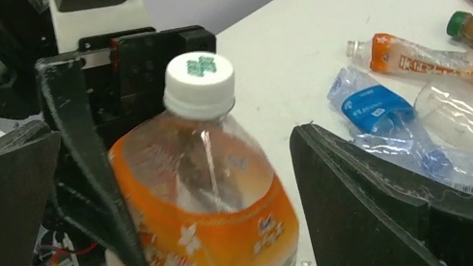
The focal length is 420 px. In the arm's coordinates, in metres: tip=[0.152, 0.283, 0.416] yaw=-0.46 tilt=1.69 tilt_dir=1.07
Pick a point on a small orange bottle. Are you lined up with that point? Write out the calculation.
Small orange bottle: pixel (200, 185)
Spot straight below the gripper: (209, 193)
Error right in the picture ≈ -0.003 m
Error up in the picture ≈ 0.004 m
Picture right, in the arm's axes = (cos(yaw), sin(yaw)) = (cos(-0.46), sin(-0.46)) = (0.896, -0.444)
Picture up, in the arm's axes = (-sin(yaw), cos(yaw)) = (0.444, 0.896)
Move = error right · picture right + error up · picture up = -0.003 · (0.896, -0.444) + 0.004 · (0.444, 0.896) = (-0.001, 0.005) m
Target = tip + move = (0.152, 0.283) + (-0.001, 0.005) = (0.151, 0.288) m
Distance to move = √((-0.001)² + 0.005²) = 0.005 m
Lined up (within 0.02 m)? 0.005 < 0.02, so yes
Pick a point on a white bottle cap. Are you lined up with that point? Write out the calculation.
White bottle cap: pixel (200, 75)
Spot straight below the gripper: (209, 193)
Error right in the picture ≈ 0.010 m (measured in the arm's xy plane; from this camera angle, the point appears left of the landing spot)
Error up in the picture ≈ 0.033 m
Picture right, in the arm's axes = (cos(yaw), sin(yaw)) = (cos(-0.46), sin(-0.46)) = (0.896, -0.444)
Picture up, in the arm's axes = (-sin(yaw), cos(yaw)) = (0.444, 0.896)
Move = error right · picture right + error up · picture up = 0.010 · (0.896, -0.444) + 0.033 · (0.444, 0.896) = (0.024, 0.025) m
Target = tip + move = (0.152, 0.283) + (0.024, 0.025) = (0.176, 0.308) m
Distance to move = √(0.024² + 0.025²) = 0.035 m
Lined up (within 0.02 m)? 0.035 ≥ 0.02, so no
